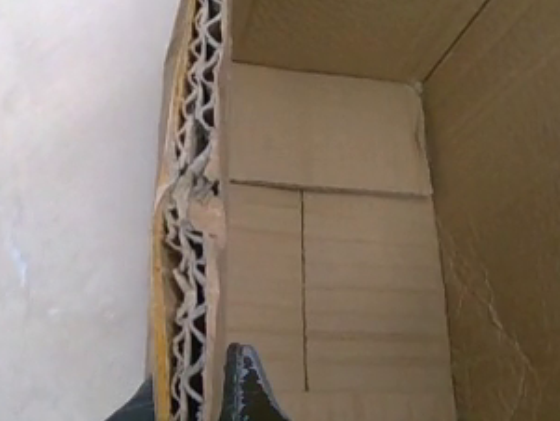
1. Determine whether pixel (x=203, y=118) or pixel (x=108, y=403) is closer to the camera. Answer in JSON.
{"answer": "pixel (x=203, y=118)"}
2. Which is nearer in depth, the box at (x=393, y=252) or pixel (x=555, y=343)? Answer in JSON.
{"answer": "pixel (x=555, y=343)"}
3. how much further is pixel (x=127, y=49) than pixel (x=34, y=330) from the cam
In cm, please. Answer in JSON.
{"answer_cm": 5.4}
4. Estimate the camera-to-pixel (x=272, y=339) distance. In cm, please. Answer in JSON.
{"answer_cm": 32.8}
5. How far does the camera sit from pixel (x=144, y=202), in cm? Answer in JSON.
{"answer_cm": 37.5}
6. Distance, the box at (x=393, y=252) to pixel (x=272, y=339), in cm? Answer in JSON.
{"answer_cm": 7.4}
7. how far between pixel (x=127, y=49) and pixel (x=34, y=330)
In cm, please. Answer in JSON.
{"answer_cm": 16.0}
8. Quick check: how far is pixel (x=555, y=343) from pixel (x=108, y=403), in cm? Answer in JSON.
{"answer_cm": 20.2}
